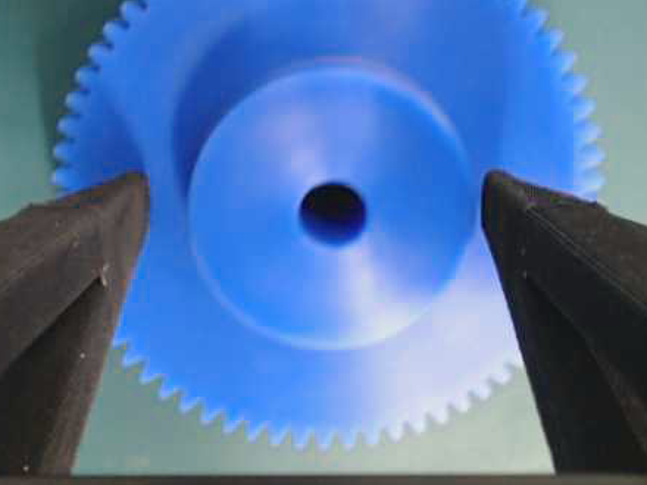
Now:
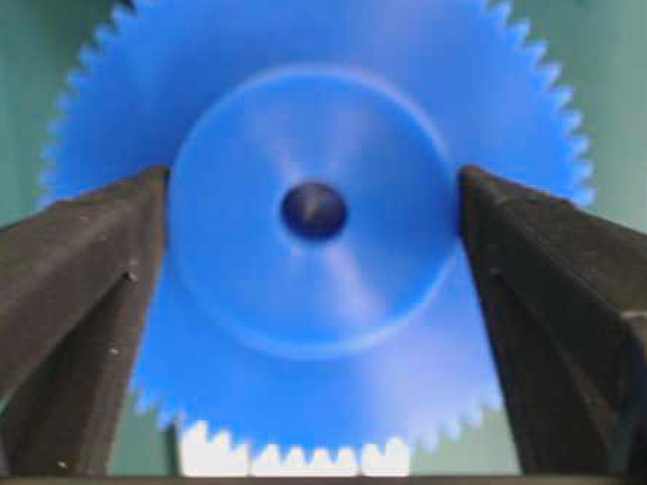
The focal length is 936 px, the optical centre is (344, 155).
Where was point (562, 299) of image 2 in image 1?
on the gripper
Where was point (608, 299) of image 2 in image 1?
on the gripper
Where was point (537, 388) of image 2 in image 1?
on the gripper
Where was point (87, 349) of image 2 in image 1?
on the gripper
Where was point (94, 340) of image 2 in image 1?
on the gripper
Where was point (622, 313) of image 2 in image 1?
on the gripper
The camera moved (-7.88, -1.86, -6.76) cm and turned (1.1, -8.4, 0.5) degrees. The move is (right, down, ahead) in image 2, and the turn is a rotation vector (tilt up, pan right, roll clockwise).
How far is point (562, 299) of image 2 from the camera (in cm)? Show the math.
Same point in image 1: it moves with the camera, so can't triangulate
Estimated depth ≈ 11.1 cm
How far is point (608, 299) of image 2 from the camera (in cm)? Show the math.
Same point in image 1: it moves with the camera, so can't triangulate
Estimated depth ≈ 10.2 cm
